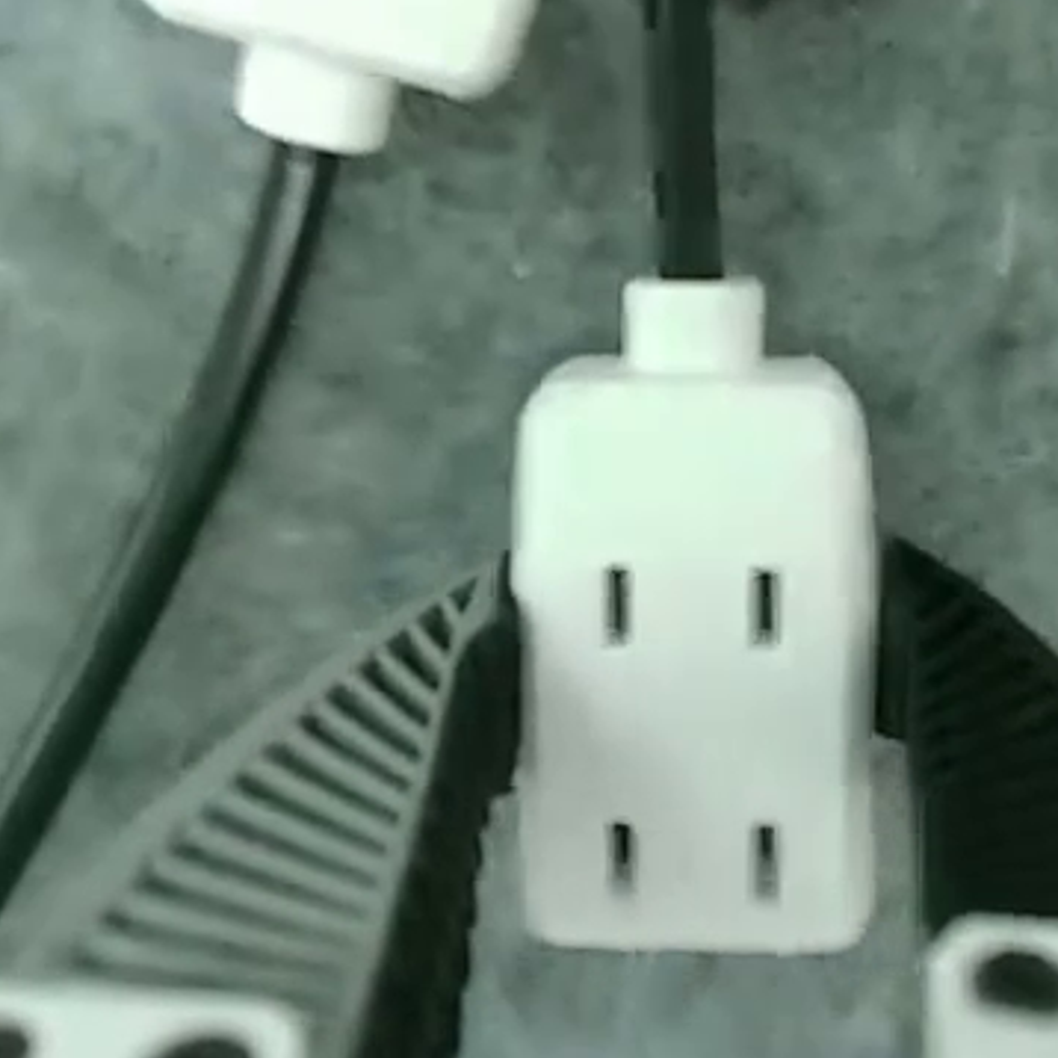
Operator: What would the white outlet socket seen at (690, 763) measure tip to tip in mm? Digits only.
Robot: 55
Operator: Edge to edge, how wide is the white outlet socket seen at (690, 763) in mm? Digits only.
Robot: 29
